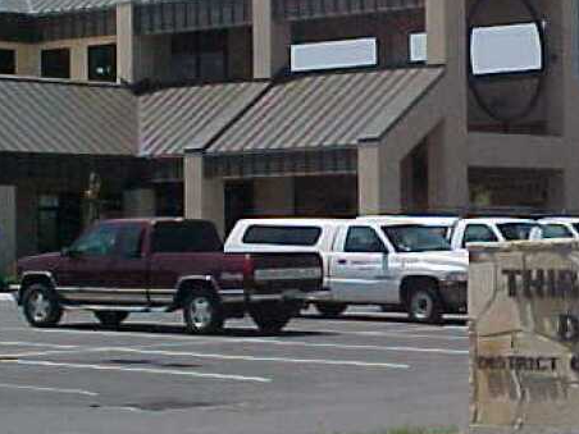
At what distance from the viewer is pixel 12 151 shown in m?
55.8

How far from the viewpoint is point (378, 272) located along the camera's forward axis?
37.5 m

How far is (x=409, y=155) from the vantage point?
55625 millimetres

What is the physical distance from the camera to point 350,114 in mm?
54695

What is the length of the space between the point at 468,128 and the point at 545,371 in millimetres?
41551

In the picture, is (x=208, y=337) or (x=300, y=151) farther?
(x=300, y=151)

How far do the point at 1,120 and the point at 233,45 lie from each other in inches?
361

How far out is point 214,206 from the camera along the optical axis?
56.9 meters

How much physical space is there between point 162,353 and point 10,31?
37.3 m

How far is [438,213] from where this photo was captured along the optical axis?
52094 millimetres

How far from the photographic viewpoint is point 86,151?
58136 mm

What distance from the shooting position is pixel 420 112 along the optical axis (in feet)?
177

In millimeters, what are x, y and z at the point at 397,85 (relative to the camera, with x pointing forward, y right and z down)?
(55330, 2929, -3571)

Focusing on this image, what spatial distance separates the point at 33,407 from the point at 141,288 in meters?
12.5

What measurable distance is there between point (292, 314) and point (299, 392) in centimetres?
1031

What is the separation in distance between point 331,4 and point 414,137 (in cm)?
502

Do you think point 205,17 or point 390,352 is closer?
point 390,352

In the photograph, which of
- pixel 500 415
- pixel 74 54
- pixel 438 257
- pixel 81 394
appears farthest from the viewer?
pixel 74 54

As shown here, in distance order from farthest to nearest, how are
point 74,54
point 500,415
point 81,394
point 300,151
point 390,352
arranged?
point 74,54
point 300,151
point 390,352
point 81,394
point 500,415

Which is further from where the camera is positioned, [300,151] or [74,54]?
[74,54]

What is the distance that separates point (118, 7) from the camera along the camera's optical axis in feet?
205

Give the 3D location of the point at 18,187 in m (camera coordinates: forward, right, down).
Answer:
(58.78, -7.74, -0.84)

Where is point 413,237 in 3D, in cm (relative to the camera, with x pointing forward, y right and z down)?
(3786, 229, 38)
